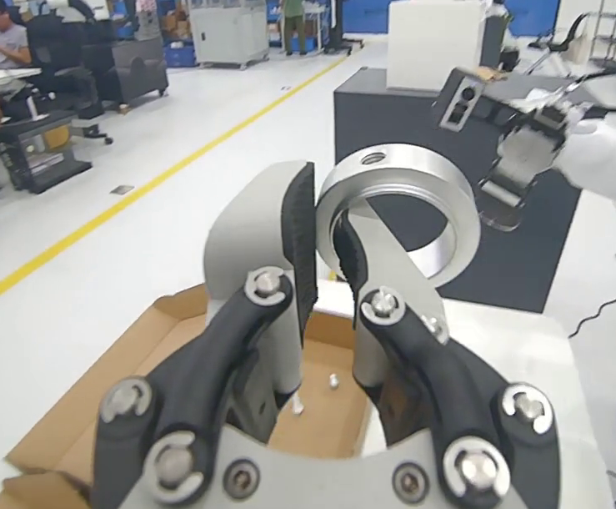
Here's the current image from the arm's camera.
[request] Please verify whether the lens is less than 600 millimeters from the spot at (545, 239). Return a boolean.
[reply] false
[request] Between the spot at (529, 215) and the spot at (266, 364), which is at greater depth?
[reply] The spot at (529, 215), by depth.
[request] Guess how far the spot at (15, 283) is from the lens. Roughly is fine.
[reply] The depth is 1905 millimeters.
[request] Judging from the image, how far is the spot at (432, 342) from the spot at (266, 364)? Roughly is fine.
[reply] Just about 36 millimeters.
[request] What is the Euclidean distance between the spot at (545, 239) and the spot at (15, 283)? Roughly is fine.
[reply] I get 2225 millimeters.
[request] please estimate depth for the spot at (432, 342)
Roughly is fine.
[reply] 82 millimeters or so.
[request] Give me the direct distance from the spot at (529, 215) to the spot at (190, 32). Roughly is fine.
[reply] Straight line: 6337 millimeters.
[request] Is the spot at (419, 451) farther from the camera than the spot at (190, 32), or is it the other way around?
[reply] The spot at (190, 32) is more distant.
